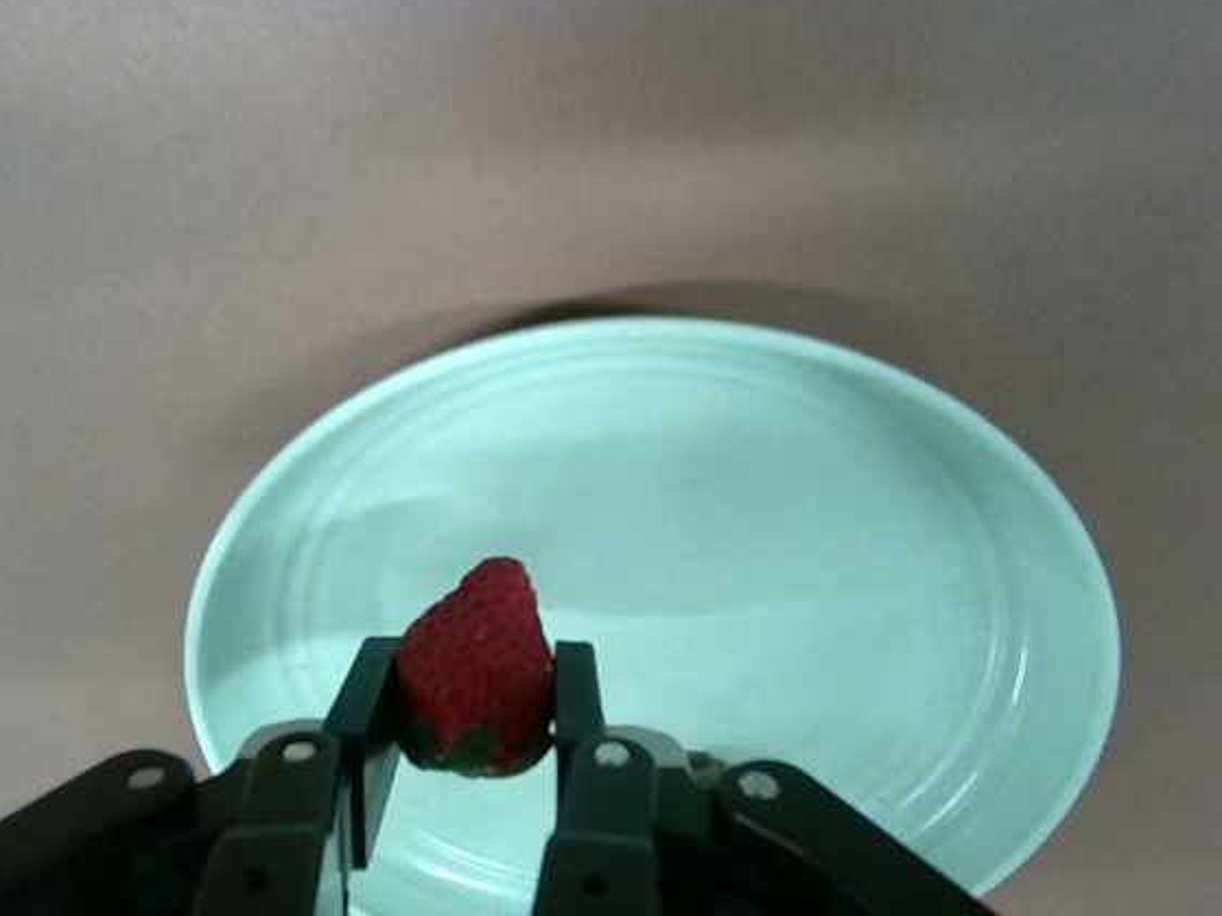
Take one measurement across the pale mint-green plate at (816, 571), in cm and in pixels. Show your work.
Actual span: about 17.7 cm
Edges: (235, 507), (1118, 649)
Span in the image = sqrt((1118 - 235)^2 + (649 - 507)^2) = 894 px
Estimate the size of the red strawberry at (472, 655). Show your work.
Actual span: about 3.5 cm
Edges: (468, 572), (480, 775)
Span in the image = sqrt((480 - 468)^2 + (775 - 572)^2) = 203 px
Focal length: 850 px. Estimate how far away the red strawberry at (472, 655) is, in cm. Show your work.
Depth = focal length * actual span / span in the image = 850 * 3.5 / 203 = 14.7 cm
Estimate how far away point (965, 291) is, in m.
0.163
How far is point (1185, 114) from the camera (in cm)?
14.7
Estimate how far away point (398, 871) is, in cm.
23.1
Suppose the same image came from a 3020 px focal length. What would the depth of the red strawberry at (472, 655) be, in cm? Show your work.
Depth = focal length * actual span / span in the image = 3020 * 3.5 / 203 = 52.1 cm
